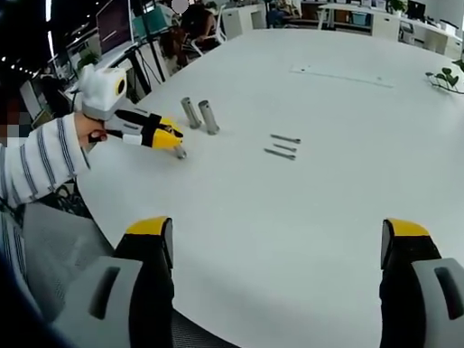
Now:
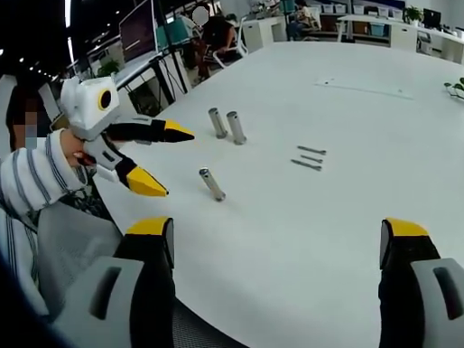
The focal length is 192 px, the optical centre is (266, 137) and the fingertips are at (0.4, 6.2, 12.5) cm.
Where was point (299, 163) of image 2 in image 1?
[272, 152]
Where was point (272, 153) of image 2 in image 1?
[246, 142]
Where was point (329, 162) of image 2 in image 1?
[302, 151]
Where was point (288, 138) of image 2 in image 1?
[262, 127]
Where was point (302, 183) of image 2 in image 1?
[276, 173]
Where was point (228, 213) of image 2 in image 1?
[204, 206]
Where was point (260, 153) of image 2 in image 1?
[234, 142]
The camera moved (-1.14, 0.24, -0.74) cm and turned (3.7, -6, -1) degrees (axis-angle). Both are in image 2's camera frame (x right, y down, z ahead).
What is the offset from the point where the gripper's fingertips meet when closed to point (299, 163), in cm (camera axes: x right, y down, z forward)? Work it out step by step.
Same point in image 1: (272, 152)
Lens distortion: small
With the camera's turn undone = (272, 152) rotated by (-3.7, 6, 1) degrees = (292, 165)
Parallax in x = 292 - 299 = -7 px, too small to triangulate
Estimated depth: about 31.0 cm
Right of the camera = (x - centre x) * depth / focal length = (299 - 266) * 31.0 / 192 = 5.3 cm
Down from the camera = (y - centre y) * depth / focal length = (163 - 137) * 31.0 / 192 = 4.2 cm
Offset = (right, down, depth) - fingertips = (5.3, 4.2, 31.0) - (0.4, 6.2, 12.5) = (4.9, -2.0, 18.5) cm
Would the fingertips close on that exact spot? no
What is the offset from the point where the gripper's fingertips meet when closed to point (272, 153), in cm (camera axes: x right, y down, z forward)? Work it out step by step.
Same point in image 1: (246, 142)
Lens distortion: small
With the camera's turn undone = (246, 142) rotated by (-3.7, 6, 1) degrees = (266, 154)
Parallax in x = 266 - 272 = -6 px, too small to triangulate
Estimated depth: about 34.2 cm
Right of the camera: about 0.9 cm
Down from the camera: about 2.9 cm
Offset = (right, down, depth) - fingertips = (0.9, 2.9, 34.2) - (0.4, 6.2, 12.5) = (0.5, -3.3, 21.7) cm
Would the fingertips close on that exact spot? no
